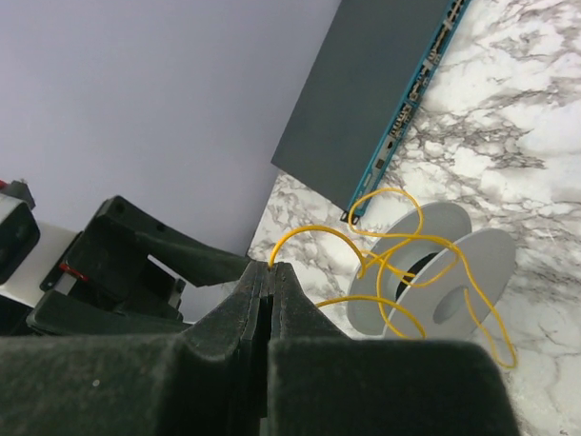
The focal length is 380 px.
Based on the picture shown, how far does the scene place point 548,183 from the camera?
46.4 centimetres

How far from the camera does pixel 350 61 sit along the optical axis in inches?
28.91

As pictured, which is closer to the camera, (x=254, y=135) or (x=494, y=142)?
(x=494, y=142)

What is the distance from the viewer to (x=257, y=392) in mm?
70

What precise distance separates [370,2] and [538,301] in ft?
1.992

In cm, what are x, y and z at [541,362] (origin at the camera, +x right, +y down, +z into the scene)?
(29.1, 16.7, 43.0)

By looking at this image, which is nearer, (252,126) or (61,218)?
(61,218)

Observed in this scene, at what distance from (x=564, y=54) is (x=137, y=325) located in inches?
23.05

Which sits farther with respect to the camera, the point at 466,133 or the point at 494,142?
the point at 466,133

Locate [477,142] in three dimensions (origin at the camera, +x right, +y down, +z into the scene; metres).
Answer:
(0.275, -0.111, 0.546)

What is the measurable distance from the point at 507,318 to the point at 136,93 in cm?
74.1

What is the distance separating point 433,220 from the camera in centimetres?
42.7

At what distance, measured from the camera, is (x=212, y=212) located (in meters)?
0.915

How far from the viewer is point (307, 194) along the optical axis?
0.823 meters

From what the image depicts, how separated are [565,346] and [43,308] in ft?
1.648

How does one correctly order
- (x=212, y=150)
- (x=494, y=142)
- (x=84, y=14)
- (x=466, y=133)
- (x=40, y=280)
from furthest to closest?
(x=212, y=150) > (x=84, y=14) > (x=466, y=133) > (x=494, y=142) > (x=40, y=280)

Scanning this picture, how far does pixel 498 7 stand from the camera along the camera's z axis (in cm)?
56.5

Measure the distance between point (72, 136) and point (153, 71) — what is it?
7.92 inches

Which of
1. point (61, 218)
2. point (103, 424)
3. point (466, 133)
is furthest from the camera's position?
point (61, 218)

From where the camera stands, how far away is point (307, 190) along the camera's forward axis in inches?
32.49

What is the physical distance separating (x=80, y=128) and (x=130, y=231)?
1.831 ft

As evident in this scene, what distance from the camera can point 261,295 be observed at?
0.100 m

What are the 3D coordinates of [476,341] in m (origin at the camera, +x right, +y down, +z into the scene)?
(0.245, 0.162, 0.490)
